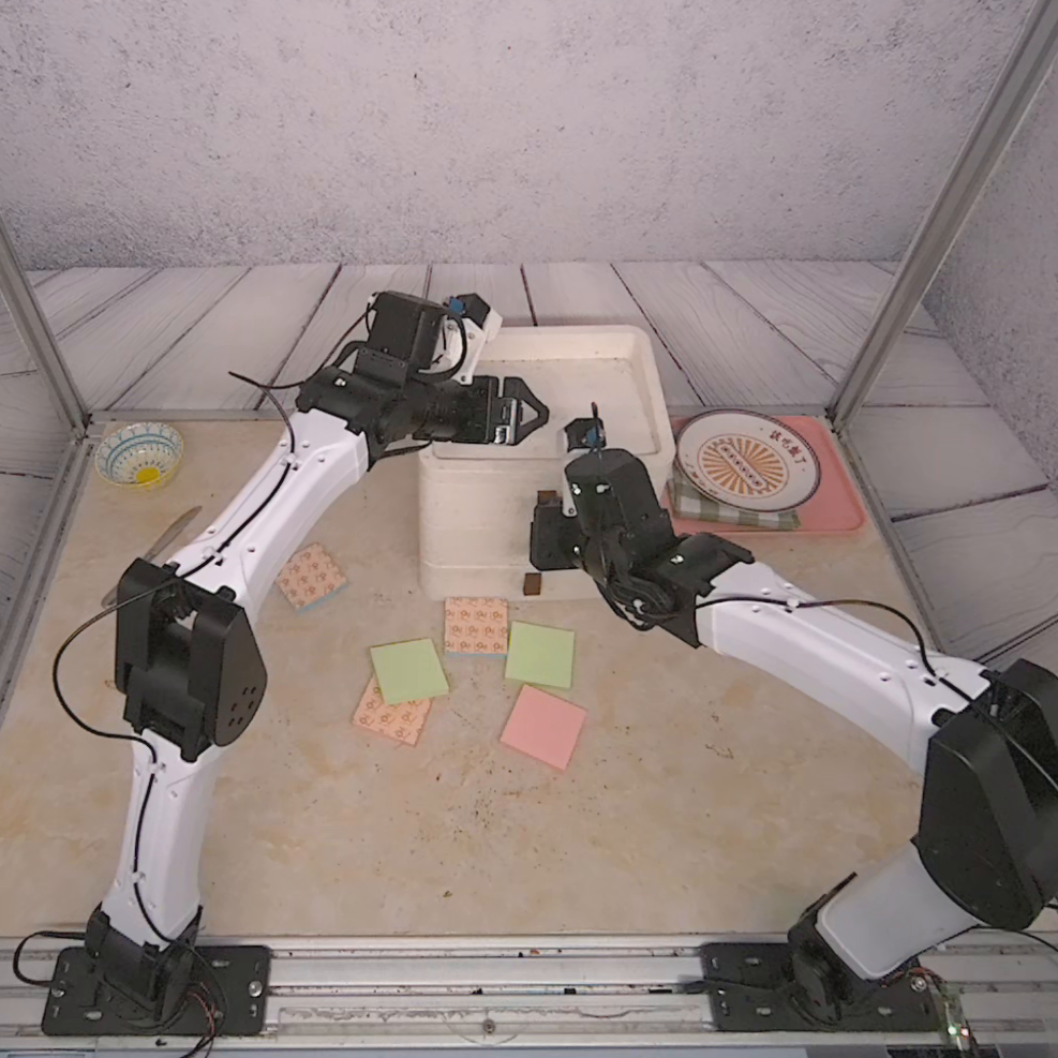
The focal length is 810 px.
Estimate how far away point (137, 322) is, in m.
1.157
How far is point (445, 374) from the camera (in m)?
0.760
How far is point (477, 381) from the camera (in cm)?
78.1
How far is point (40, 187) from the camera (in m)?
0.999
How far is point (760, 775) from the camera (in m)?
0.880
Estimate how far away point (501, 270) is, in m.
1.092
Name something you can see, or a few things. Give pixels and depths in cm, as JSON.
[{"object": "small patterned bowl", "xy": [140, 456], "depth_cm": 117.4}, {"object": "white patterned plate", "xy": [758, 461], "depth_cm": 116.1}]
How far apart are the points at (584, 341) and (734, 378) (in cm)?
38.9
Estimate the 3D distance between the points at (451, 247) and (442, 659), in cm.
53.2
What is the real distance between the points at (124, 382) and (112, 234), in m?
0.259
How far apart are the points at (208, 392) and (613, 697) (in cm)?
74.5
